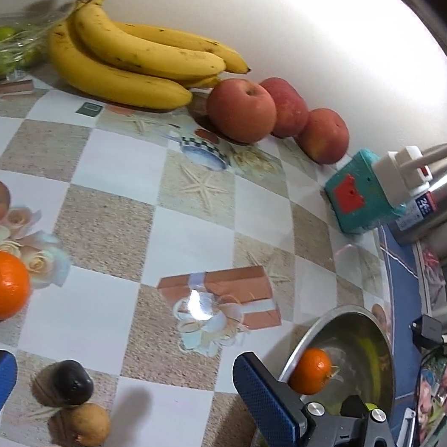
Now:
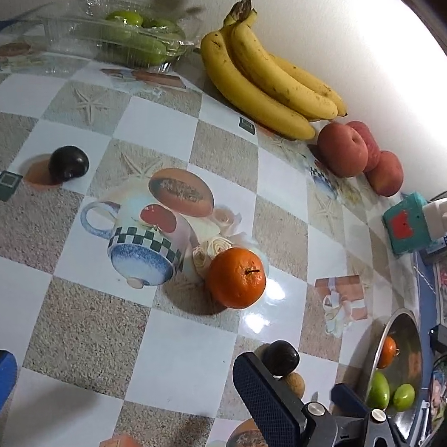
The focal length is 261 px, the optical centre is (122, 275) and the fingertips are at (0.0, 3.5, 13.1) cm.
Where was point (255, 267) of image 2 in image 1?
out of view
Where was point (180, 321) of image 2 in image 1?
out of view
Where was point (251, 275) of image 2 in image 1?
out of view
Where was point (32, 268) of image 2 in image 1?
out of view
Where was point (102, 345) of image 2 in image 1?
out of view
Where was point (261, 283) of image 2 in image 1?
[8, 289]
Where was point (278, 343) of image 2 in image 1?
[64, 363]
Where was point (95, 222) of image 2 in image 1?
out of view
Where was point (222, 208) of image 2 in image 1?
[18, 209]
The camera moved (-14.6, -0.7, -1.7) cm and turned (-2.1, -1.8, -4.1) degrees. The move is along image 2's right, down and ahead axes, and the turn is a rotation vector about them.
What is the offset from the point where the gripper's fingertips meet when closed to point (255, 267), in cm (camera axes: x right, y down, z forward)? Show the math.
Match in image 1: out of view, so can't triangulate
Depth ≈ 14.7 cm
Right of the camera ≈ 8.3 cm
Down from the camera ≈ -0.5 cm
Offset = (right, down, depth) - fingertips = (8.3, -0.5, 14.7) - (0.0, 3.5, 13.1) = (8.3, -4.0, 1.6) cm
Would the fingertips close on that exact spot? no
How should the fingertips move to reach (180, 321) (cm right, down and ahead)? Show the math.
Match in image 1: out of view, so can't triangulate
Depth ≈ 16.7 cm
Right of the camera = (x - centre x) · depth / focal length = (180 - 122) · 16.7 / 261 = 3.7 cm
Down from the camera = (y - centre y) · depth / focal length = (321 - 275) · 16.7 / 261 = 2.9 cm
Offset = (right, down, depth) - fingertips = (3.7, 2.9, 16.7) - (0.0, 3.5, 13.1) = (3.7, -0.6, 3.6) cm
Would the fingertips close on that exact spot? no
